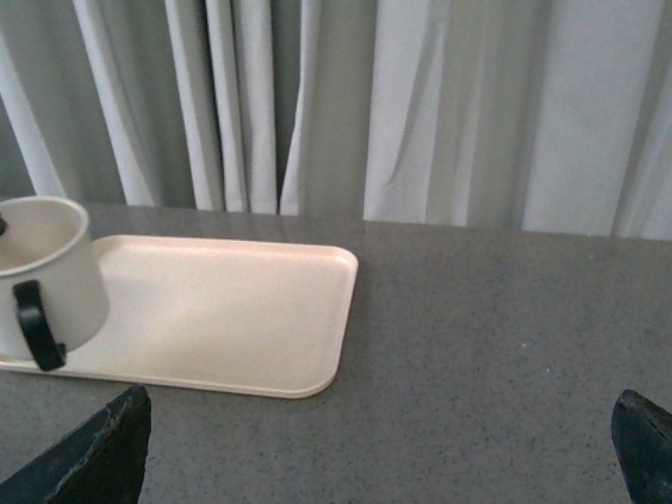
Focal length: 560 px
**The gripper needs to line up with the mug at (32, 286); what side-to-side move does that take in mm?**
Left: 204 mm.

**Please estimate how far the mug at (32, 286) lies ahead of the gripper tips along its pointing axis. Measure in mm.**
Approx. 229 mm.

